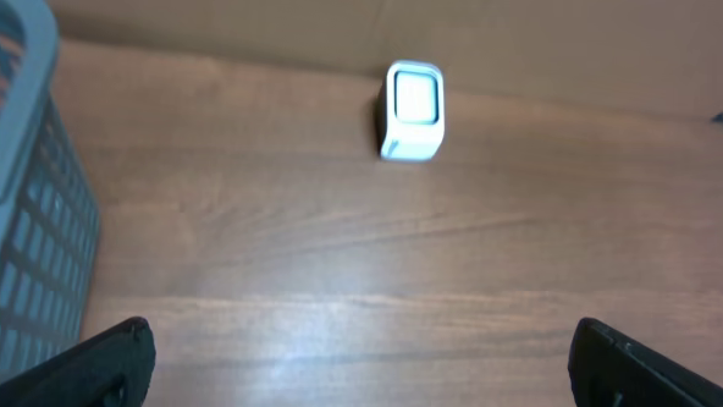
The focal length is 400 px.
Looking through the camera, point column 431, row 193 is about 62 centimeters away.
Looking through the camera, point column 402, row 143 is about 59 centimeters away.
Looking through the camera, point column 448, row 95 is about 72 centimeters away.
Looking through the camera, point column 371, row 256 is about 55 centimeters away.
Looking through the camera, point column 297, row 399 is about 45 centimeters away.
Looking through the camera, point column 242, row 315 is about 47 centimeters away.
From the viewpoint of this photo, point column 534, row 171 is 69 centimeters away.
The estimated distance from point column 448, row 95 to point column 371, row 256 is 35 centimeters.
